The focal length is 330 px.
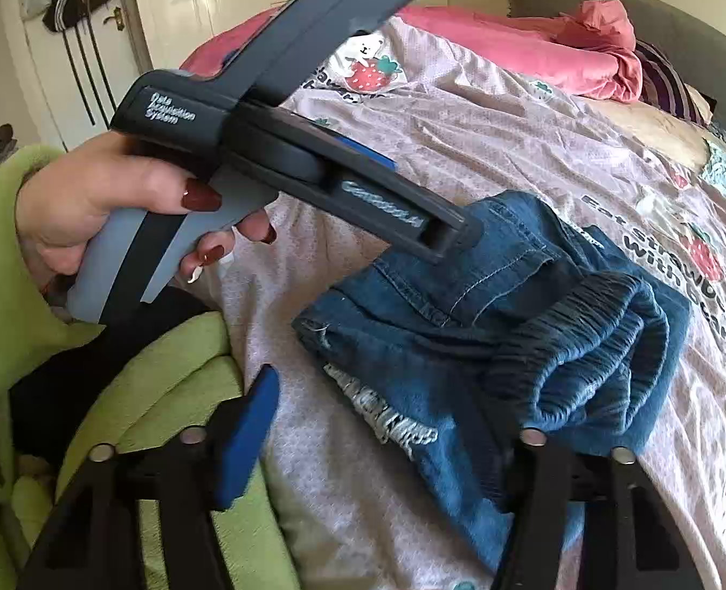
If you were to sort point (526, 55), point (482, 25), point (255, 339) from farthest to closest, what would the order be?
point (482, 25) > point (526, 55) > point (255, 339)

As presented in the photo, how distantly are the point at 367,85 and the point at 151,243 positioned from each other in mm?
484

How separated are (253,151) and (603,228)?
11.56 inches

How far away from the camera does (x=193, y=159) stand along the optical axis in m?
0.09

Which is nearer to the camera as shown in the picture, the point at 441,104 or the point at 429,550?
the point at 429,550

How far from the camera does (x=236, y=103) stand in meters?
0.08

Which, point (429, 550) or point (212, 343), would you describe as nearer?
point (429, 550)

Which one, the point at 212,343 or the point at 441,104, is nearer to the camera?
the point at 212,343

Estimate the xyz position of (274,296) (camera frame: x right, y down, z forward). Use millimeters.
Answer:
(-59, 1, 216)

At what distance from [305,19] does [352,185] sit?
56mm

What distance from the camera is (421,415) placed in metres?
0.13

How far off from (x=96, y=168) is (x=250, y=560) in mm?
178

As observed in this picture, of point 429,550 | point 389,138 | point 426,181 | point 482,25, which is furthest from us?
point 482,25

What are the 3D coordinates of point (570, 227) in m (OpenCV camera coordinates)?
(0.144, -0.046, 0.194)

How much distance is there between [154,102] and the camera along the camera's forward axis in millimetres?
67

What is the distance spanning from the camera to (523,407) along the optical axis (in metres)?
0.10

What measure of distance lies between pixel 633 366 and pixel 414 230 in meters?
0.15

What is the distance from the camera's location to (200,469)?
0.218 ft

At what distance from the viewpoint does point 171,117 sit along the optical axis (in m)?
0.07

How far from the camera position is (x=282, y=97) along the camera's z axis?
87 millimetres

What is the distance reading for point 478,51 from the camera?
525mm

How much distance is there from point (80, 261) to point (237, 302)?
0.12 m

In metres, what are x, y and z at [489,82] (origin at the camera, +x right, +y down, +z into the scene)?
(0.220, -0.368, 0.459)
